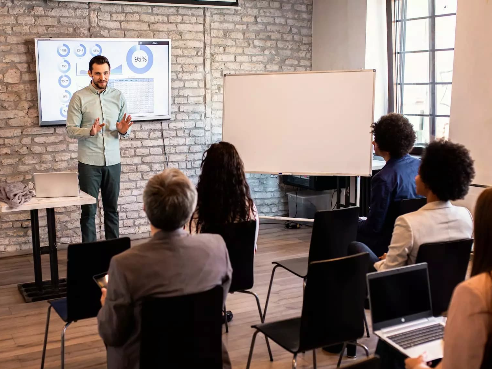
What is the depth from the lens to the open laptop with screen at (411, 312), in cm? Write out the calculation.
Edges: (425, 262), (425, 361)
Real size across the line of sight ≈ 34.6 cm
Size in pixels = 361 - 262 = 99 px
Focal length ≈ 580 px
Distance from the camera = focal length × real size / size in pixels = 580 × 34.6 / 99 = 202.7 cm
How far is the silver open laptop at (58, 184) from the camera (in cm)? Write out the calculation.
Edges: (34, 185), (78, 183)
Real size across the line of sight ≈ 31.9 cm
Size in pixels = √((78 - 34)² + (185 - 183)²) = 44 px
Distance from the camera = focal length × real size / size in pixels = 580 × 31.9 / 44 = 420.5 cm
